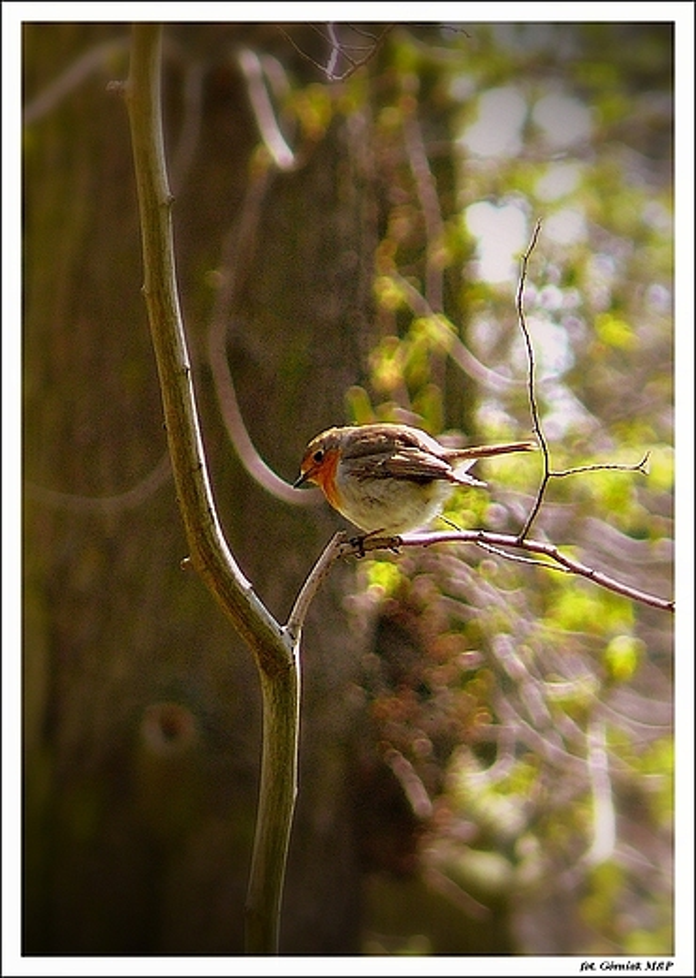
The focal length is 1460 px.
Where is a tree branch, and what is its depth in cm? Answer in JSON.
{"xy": [200, 497], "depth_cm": 79.8}
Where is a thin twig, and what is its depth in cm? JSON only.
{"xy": [512, 546], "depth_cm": 81.4}
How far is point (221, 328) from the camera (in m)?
0.94
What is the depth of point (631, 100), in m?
1.00
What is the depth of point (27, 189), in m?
0.98
